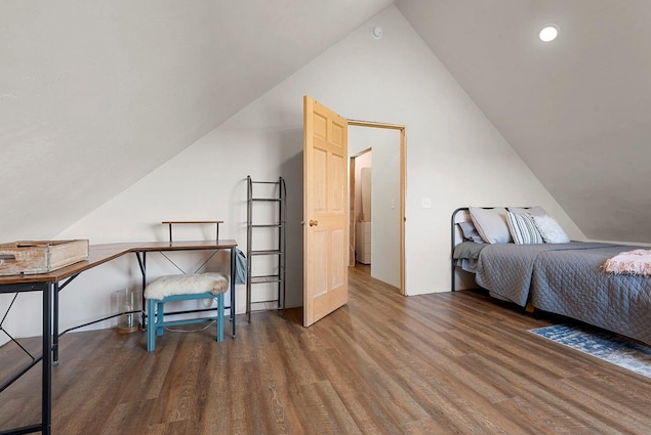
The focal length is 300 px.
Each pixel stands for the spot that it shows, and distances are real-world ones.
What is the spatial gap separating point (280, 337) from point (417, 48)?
141 inches

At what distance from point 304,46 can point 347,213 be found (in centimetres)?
165

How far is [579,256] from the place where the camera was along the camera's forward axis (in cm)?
262

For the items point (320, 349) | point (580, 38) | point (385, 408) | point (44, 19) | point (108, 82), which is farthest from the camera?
point (580, 38)

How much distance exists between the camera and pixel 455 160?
384cm

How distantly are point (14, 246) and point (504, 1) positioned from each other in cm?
406

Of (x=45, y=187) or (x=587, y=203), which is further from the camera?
(x=587, y=203)

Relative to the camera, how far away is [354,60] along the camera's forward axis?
3.39 m

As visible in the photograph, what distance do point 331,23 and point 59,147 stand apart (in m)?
2.32

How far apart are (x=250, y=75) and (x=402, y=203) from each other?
2162mm

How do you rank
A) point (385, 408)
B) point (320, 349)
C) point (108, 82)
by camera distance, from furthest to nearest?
point (320, 349) → point (385, 408) → point (108, 82)

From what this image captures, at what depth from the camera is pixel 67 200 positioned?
1973 mm

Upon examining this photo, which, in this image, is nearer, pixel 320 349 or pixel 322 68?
pixel 320 349

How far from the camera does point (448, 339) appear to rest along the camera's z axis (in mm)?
2406

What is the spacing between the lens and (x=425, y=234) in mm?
3712

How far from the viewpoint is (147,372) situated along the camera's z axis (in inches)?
74.9

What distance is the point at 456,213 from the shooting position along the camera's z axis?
3.84 metres

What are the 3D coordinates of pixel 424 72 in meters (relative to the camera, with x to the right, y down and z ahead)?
(1.22, -1.78, 3.72)

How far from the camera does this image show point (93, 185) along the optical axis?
2.08 meters

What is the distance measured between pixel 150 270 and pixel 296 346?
152 cm

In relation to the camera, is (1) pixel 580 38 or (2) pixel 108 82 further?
(1) pixel 580 38

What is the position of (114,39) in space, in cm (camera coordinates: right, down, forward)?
(-73, -62, 105)

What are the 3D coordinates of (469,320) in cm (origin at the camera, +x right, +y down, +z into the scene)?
(133, 96, 282)
